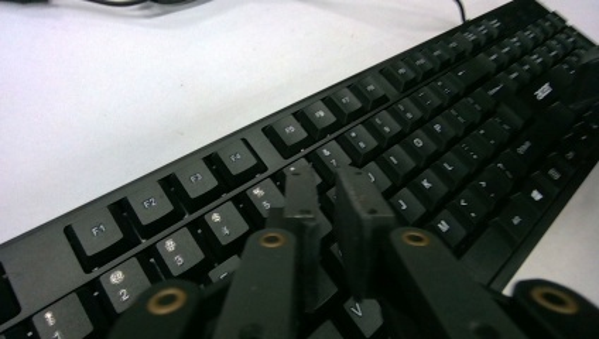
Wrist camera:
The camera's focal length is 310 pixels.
> Now determine: point column 297, row 78 or point column 365, row 202, which is farther from the camera? Reply in plain English.
Farther: point column 297, row 78
> Now determine: point column 327, row 171 or point column 382, row 30, which is farther from the camera? Reply in plain English.
Farther: point column 382, row 30
> Now determine: point column 384, row 40 or point column 132, row 139, which is farther from the camera? Reply in plain English.
Farther: point column 384, row 40
> depth from camera for point column 192, row 24
Give it in centimetres. Roughly is fine. Reply in plain English.
Roughly 20 centimetres.
> Judging from the image, how far is point column 297, row 78 from point column 365, row 202 in centimetres? Roughly is fine. Reply in plain English.
About 13 centimetres, straight-line.
> How long would a straight line from point column 382, row 30 to point column 327, row 171 be in centimetres? Roughly is fine. Reply in plain English.
Estimated: 16 centimetres.
